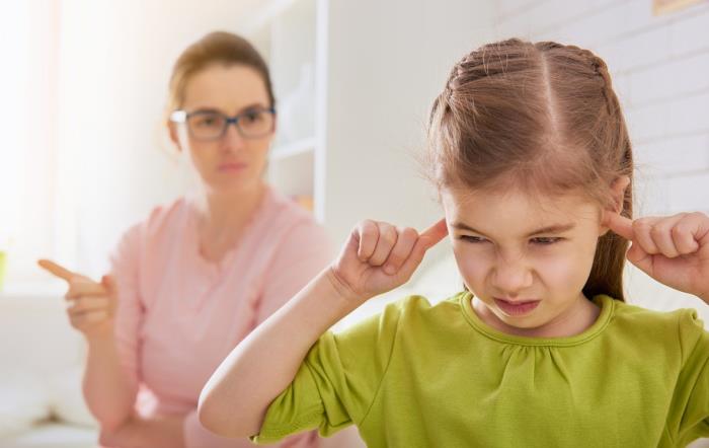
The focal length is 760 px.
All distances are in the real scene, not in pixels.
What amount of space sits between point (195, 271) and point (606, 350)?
2.06ft

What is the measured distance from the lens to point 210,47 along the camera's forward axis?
1.12 metres

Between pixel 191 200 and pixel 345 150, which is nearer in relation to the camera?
pixel 191 200

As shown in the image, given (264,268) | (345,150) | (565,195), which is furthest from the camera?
(345,150)

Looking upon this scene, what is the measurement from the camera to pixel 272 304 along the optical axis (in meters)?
0.98

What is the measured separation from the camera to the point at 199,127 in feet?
3.68

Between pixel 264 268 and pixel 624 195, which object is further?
pixel 264 268

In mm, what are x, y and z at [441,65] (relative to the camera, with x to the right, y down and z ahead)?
(161, -294, 1421)

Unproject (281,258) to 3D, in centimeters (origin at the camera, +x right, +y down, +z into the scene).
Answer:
(-10, 5, 101)

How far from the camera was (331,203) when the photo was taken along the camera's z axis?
145cm

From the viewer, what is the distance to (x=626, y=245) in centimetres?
71

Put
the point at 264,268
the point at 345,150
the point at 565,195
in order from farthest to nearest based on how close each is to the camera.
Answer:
the point at 345,150, the point at 264,268, the point at 565,195

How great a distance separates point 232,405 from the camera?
623 millimetres

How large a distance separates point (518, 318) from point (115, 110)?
1318 mm

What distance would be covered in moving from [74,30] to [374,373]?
4.03 feet

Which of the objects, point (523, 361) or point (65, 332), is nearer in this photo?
point (523, 361)

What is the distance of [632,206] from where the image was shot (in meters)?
0.69

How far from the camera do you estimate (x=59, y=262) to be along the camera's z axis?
1.59 m

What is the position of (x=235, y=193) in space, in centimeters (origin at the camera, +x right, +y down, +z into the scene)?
(-17, -4, 109)

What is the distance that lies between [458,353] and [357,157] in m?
0.85

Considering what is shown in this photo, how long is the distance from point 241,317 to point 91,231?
0.81 meters

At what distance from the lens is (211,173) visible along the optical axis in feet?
3.67

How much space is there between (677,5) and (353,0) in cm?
64
